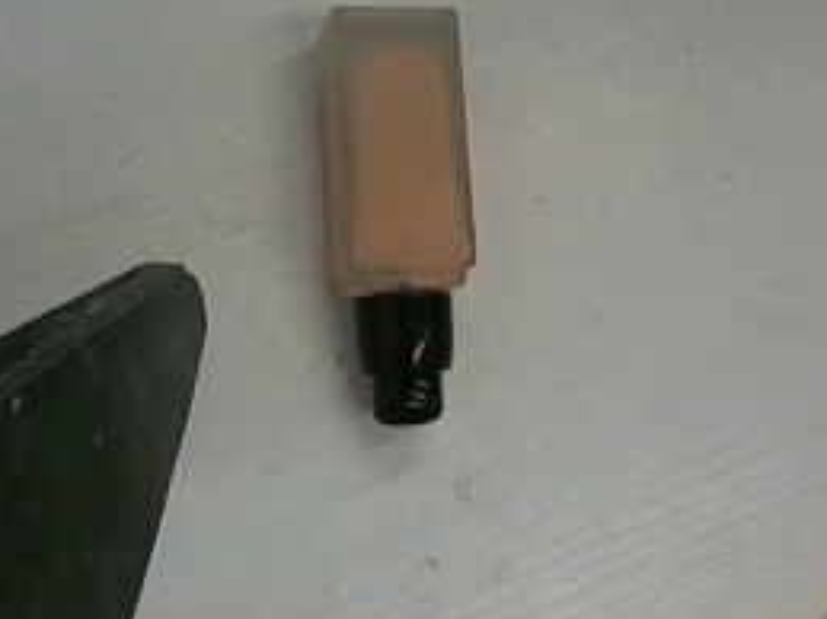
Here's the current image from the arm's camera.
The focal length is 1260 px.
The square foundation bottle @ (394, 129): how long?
9.9 cm.
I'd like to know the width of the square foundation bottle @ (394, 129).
3.4 cm.
